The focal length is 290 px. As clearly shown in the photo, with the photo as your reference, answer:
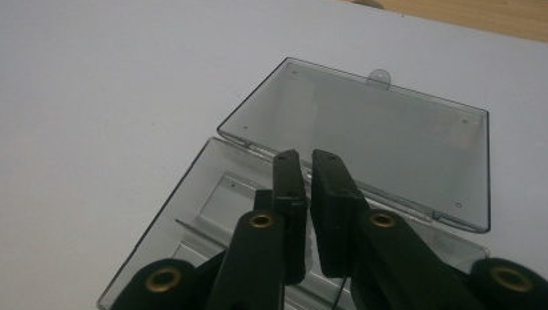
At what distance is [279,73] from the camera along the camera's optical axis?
0.935 feet

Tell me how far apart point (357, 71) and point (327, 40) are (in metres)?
0.050

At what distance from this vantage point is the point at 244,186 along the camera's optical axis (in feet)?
0.756

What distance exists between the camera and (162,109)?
283 millimetres

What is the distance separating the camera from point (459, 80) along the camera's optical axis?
257 mm

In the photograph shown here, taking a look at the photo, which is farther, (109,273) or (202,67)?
(202,67)

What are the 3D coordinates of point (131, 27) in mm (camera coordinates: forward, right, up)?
(348, -173, 155)

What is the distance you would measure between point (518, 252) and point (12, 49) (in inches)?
21.67

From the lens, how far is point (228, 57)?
30.3 cm

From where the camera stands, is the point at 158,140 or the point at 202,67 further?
the point at 202,67

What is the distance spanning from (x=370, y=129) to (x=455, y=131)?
0.067 metres

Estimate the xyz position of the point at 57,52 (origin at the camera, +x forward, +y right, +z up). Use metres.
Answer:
(0.344, -0.260, 0.123)

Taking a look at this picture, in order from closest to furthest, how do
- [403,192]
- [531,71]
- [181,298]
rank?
[181,298] → [403,192] → [531,71]

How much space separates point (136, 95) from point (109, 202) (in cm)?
11.5

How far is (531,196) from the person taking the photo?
206 millimetres

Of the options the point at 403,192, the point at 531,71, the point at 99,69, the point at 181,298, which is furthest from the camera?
the point at 99,69

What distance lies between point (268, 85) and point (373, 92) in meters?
0.098

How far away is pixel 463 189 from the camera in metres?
0.210

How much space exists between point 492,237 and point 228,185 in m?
0.193

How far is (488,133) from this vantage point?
22.9 centimetres

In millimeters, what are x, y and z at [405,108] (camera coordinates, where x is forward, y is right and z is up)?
(248, 113, 40)

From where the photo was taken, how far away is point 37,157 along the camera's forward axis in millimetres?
274

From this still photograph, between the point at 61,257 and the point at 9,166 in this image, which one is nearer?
the point at 61,257
